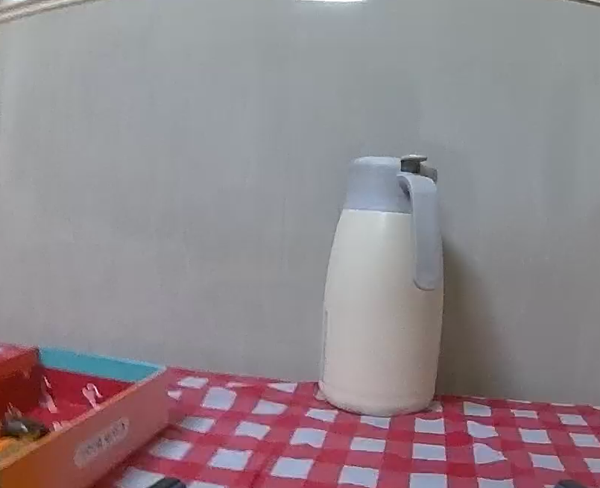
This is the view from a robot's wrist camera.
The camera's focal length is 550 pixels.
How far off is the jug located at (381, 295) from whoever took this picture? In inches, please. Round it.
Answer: Around 21 inches.
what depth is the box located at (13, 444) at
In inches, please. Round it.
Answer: Around 13 inches.
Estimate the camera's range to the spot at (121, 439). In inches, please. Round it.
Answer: Around 16 inches.
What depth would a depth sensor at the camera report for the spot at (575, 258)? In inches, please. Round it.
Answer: Around 25 inches.
